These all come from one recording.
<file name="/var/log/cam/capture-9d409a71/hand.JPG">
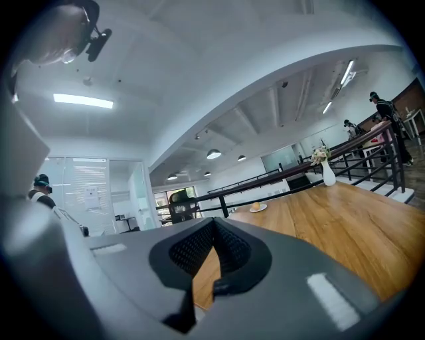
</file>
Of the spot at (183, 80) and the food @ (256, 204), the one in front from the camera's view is the food @ (256, 204).
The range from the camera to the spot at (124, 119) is 7.1 ft.
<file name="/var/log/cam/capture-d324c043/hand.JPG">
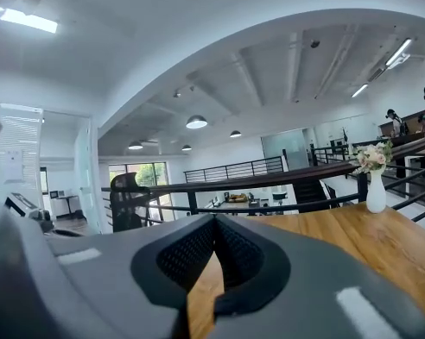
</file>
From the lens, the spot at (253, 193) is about 19.2 ft away.
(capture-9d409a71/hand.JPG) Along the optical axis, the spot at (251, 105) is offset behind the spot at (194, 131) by 5.6 ft.
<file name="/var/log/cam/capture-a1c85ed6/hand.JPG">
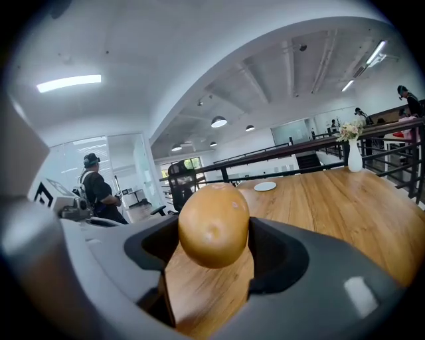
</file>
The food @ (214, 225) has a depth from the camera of 0.2 ft.
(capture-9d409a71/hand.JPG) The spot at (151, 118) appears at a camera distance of 8.5 ft.
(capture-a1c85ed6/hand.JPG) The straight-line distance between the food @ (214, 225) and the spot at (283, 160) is 20.0 ft.
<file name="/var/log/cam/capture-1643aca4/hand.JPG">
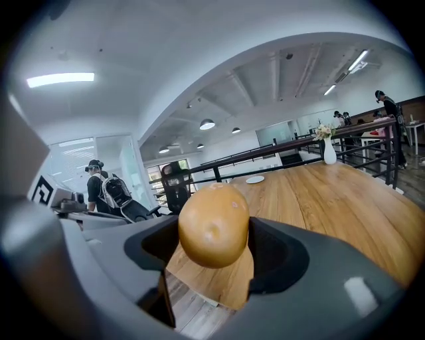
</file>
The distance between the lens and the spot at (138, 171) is 7.4 ft.
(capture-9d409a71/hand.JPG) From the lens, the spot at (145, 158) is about 8.7 ft away.
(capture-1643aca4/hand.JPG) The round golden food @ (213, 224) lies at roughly 0.2 ft from the camera.
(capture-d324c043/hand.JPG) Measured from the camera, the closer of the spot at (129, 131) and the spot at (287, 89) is the spot at (287, 89).
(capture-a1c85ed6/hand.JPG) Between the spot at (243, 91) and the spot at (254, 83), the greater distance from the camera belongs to the spot at (243, 91).
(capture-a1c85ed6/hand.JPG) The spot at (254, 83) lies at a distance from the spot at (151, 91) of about 11.8 ft.
